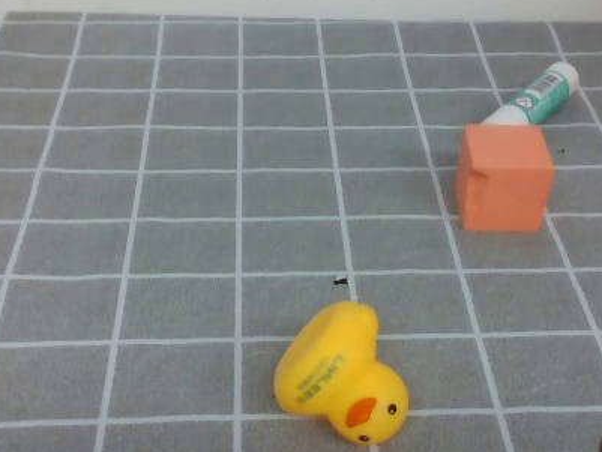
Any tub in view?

No.

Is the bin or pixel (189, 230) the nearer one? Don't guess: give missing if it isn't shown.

missing

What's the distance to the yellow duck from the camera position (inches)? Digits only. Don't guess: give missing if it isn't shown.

12.1

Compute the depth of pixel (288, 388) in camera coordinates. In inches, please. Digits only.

12.6

